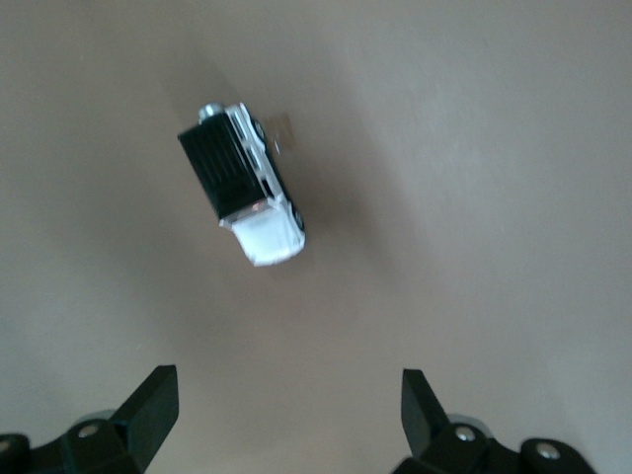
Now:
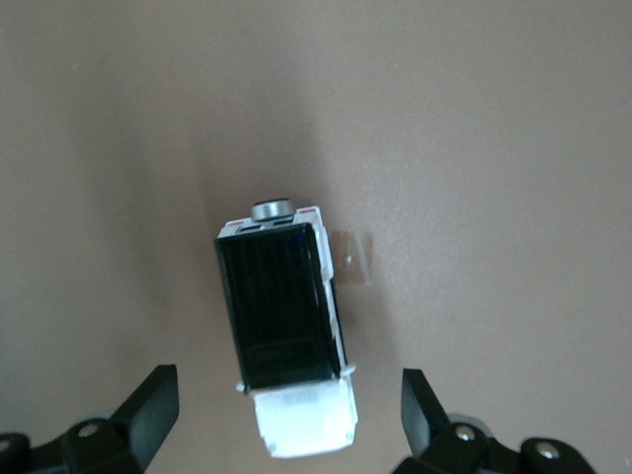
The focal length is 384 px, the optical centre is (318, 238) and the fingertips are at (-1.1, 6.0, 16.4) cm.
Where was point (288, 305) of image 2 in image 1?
[226, 162]
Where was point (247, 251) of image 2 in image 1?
[194, 139]
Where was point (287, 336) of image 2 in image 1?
[229, 179]
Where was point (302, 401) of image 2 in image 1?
[261, 225]
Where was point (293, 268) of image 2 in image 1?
[224, 140]
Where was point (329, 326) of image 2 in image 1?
[255, 172]
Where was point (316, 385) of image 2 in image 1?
[265, 214]
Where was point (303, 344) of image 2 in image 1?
[239, 183]
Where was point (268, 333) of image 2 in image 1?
[219, 182]
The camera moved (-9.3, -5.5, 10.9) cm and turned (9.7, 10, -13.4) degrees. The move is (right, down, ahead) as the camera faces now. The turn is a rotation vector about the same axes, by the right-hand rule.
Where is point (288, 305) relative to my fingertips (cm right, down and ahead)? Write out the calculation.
Same point in image 1: (226, 162)
Lens distortion: small
Without the rotation = (226, 162) rotated by (-9.7, -10, 13.4) degrees = (169, 198)
Parallax in x = 169 − 288 = -119 px
Pixels from centre = 169 − 318 = -149 px
Depth = (focal length × move right − pixels from centre × move ahead) / parallax = (384 × (-9.3) − (-149) × 10.9) / (-119) = (-3571.2 − (-1624.1)) / (-119) = -1947.1 / (-119) = 16.4 cm
Right of the camera = (x − centre x) × depth / focal length = (288 − 318) × 16.4 / 384 = -1.3 cm
Down from the camera = (y − centre y) × depth / focal length = (305 − 238) × 16.4 / 384 = 2.9 cm
From the fingertips = (right, down, depth) − fingertips = (-1.3, 2.9, 16.4) − (-1.1, 6.0, 16.4) = (-0.2, -3.1, 0.0) cm
Would closing now pinch that exact spot? no
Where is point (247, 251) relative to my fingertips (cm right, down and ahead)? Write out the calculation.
Same point in image 1: (194, 139)
Lens distortion: small
Without the rotation = (194, 139) rotated by (-9.7, -10, 13.4) degrees = (142, 167)
Parallax in x = 142 − 247 = -105 px
Pixels from centre = 142 − 318 = -176 px
Depth = (focal length × move right − pixels from centre × move ahead) / parallax = (384 × (-9.3) − (-176) × 10.9) / (-105) = (-3571.2 − (-1918.4)) / (-105) = -1652.8 / (-105) = 15.7 cm
Right of the camera = (x − centre x) × depth / focal length = (247 − 318) × 15.7 / 384 = -2.9 cm
Down from the camera = (y − centre y) × depth / focal length = (251 − 238) × 15.7 / 384 = 0.5 cm
From the fingertips = (right, down, depth) − fingertips = (-2.9, 0.5, 15.7) − (-1.1, 6.0, 16.4) = (-1.8, -5.5, -0.7) cm
Would closing now pinch that exact spot? no
